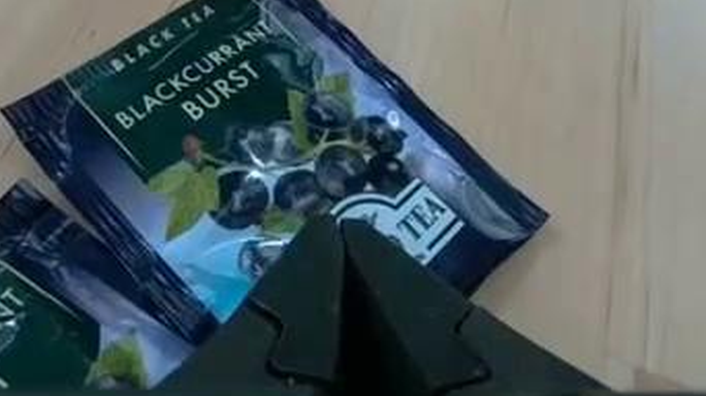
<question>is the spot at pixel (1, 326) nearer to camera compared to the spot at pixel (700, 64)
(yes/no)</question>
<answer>Yes</answer>
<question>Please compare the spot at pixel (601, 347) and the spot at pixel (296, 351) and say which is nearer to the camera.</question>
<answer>The spot at pixel (296, 351) is closer to the camera.</answer>
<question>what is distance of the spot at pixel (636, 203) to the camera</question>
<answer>Roughly 101 mm from the viewpoint.</answer>
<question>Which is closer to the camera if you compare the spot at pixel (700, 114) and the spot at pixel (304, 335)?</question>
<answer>The spot at pixel (304, 335) is nearer.</answer>
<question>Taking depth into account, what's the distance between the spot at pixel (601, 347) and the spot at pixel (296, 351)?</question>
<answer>Estimated: 46 mm.</answer>
